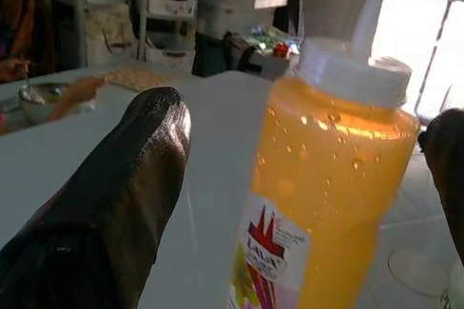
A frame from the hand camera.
The white cap at pixel (x=373, y=81), length end to end?
0.035 m
Teleop here, how wide is the white cap at pixel (x=373, y=81) so I can set the jaws?
0.013 m
Estimate the distance that separates the white cap at pixel (x=373, y=81) and the short juice bottle at pixel (x=337, y=140).
0.021 m
